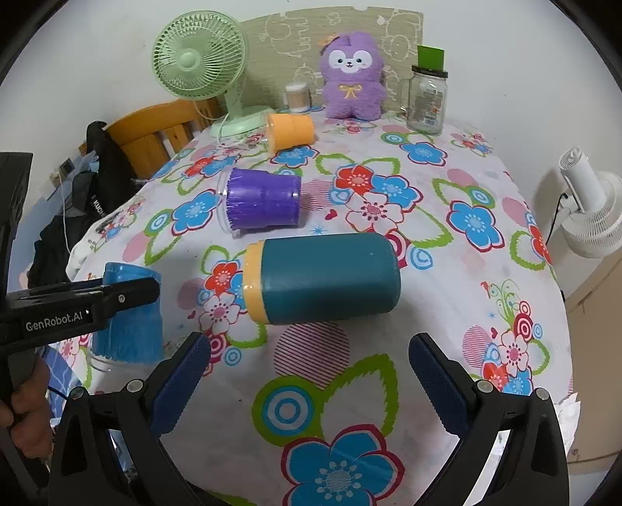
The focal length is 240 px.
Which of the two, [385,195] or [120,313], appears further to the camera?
[385,195]

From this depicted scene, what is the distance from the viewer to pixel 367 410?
146 millimetres

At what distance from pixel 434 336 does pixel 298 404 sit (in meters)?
0.120

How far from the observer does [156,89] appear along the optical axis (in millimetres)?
511

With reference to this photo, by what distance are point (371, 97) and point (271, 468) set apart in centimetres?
58.5

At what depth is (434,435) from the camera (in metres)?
0.124

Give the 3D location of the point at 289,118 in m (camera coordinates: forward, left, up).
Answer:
(0.330, 0.032, 0.237)

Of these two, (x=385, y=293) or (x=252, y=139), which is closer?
(x=385, y=293)

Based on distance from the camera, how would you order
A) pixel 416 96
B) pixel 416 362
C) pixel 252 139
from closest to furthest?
pixel 416 362 → pixel 416 96 → pixel 252 139

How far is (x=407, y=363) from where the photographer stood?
0.162m

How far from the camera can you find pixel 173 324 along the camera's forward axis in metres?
0.205

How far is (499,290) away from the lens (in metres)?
0.182

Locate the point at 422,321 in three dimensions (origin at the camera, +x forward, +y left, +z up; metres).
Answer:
(0.180, -0.094, -0.045)

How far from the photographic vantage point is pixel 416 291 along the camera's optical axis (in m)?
0.197

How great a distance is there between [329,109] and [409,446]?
1.880 feet

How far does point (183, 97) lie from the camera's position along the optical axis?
375 millimetres

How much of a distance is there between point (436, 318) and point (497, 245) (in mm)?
135

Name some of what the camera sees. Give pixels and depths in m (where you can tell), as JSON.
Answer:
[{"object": "white fan", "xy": [591, 218]}, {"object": "teal cup", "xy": [323, 278], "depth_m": 0.156}, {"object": "green desk fan", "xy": [200, 58]}, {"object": "purple plush toy", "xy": [352, 76], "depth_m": 0.368}, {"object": "glass jar", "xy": [427, 97]}]
